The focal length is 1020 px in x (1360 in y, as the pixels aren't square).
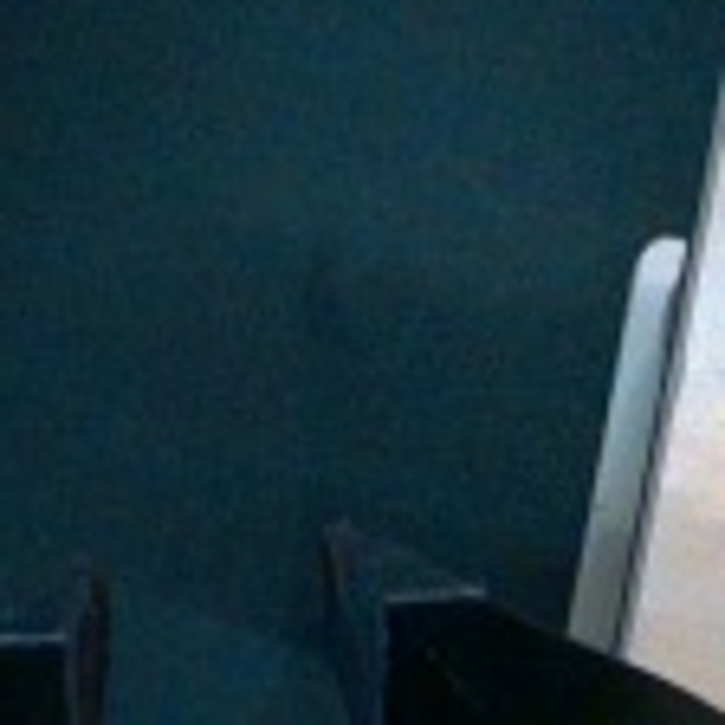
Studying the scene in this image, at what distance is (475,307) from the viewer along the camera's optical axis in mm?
230

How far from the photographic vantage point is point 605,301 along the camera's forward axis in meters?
0.226

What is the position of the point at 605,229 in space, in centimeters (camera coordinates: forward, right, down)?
(22.8, 5.0, -2.1)

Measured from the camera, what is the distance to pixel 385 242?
23.5 cm

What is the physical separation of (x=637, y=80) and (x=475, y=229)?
41mm

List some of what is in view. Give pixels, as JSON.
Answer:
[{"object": "black table", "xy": [275, 113]}]

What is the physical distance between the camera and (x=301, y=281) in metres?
0.237

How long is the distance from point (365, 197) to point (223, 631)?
8.1cm

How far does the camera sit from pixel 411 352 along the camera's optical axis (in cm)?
23.1

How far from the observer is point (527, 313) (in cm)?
22.8

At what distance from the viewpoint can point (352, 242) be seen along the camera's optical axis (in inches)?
9.28

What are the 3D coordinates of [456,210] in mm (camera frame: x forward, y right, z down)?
(233, 20, -25)

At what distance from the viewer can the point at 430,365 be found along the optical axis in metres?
0.230
